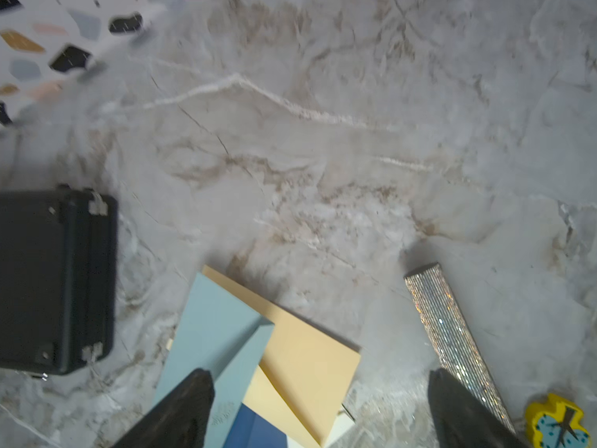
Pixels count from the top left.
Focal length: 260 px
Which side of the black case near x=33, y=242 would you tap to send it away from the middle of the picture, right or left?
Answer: Right.
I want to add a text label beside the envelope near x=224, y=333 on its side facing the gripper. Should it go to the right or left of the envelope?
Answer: Right.
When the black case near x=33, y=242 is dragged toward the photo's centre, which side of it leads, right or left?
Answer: Right.
